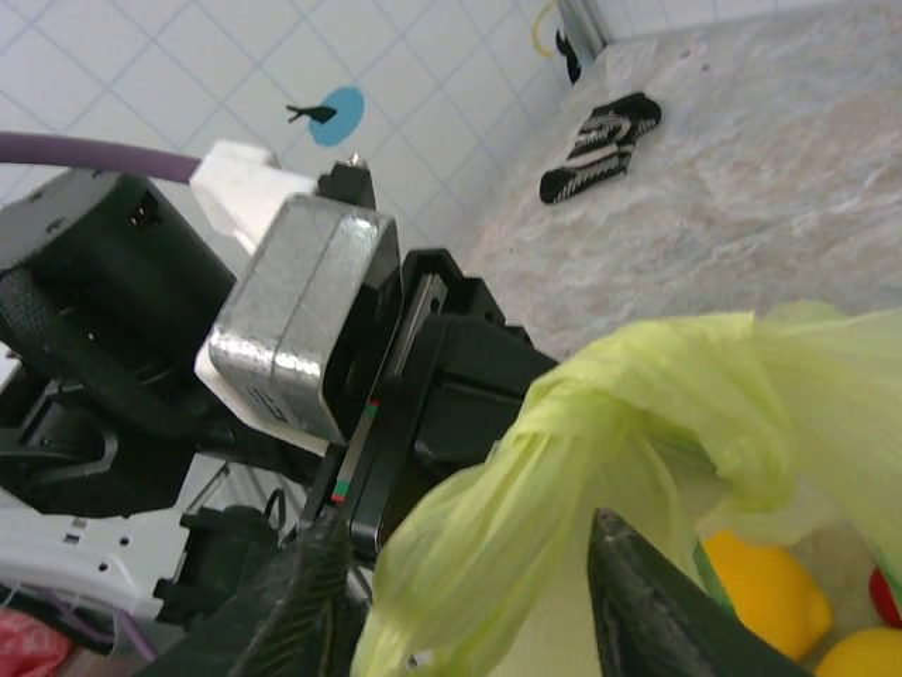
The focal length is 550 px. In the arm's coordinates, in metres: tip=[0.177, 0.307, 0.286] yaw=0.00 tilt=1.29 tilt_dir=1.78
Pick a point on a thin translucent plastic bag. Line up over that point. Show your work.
Thin translucent plastic bag: pixel (477, 595)
Spot straight below the gripper: (498, 558)
Offset right in the image ≈ -0.006 m
Offset up in the image ≈ -0.005 m
Image right, in the arm's axes = (cos(yaw), sin(yaw)) = (cos(0.00), sin(0.00)) = (1.000, 0.000)
Image up, in the arm's axes = (-sin(yaw), cos(yaw)) = (0.000, 1.000)
Move = offset right × image right + offset up × image up = -0.006 × (1.000, 0.000) + (-0.005) × (0.000, 1.000) = (-0.006, -0.005) m
Goal = tip + move = (0.177, 0.307) + (-0.006, -0.005) = (0.171, 0.302) m
Distance to move = √((-0.006)² + (-0.005)²) = 0.008 m
Lined up before the move (within 0.02 m)? 0.008 < 0.02, so yes
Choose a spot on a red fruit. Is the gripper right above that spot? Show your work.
Red fruit: pixel (881, 598)
Spot straight below the gripper: (498, 558)
Offset right in the image ≈ 0.055 m
Offset up in the image ≈ 0.051 m (measured parallel to the ground, though from here the point appears below the landing spot)
Image right, in the arm's axes = (cos(yaw), sin(yaw)) = (cos(0.00), sin(0.00)) = (1.000, 0.000)
Image up, in the arm's axes = (-sin(yaw), cos(yaw)) = (0.000, 1.000)
Move = offset right × image right + offset up × image up = 0.055 × (1.000, 0.000) + 0.051 × (0.000, 1.000) = (0.055, 0.051) m
Goal = tip + move = (0.177, 0.307) + (0.055, 0.051) = (0.232, 0.358) m
Distance to move = √(0.055² + 0.051²) = 0.075 m
Lined up (within 0.02 m)? 0.075 ≥ 0.02, so no
